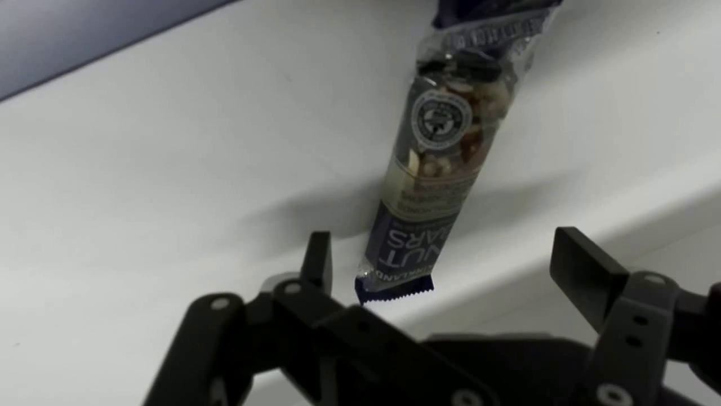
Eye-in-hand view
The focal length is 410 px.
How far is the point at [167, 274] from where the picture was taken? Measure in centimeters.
16.5 cm or so.
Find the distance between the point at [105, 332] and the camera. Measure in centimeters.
It's roughly 18.2 cm from the lens.
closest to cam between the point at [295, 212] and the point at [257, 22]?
The nearer one is the point at [257, 22].
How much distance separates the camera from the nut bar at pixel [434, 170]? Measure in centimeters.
Somewhere near 14.4 cm.
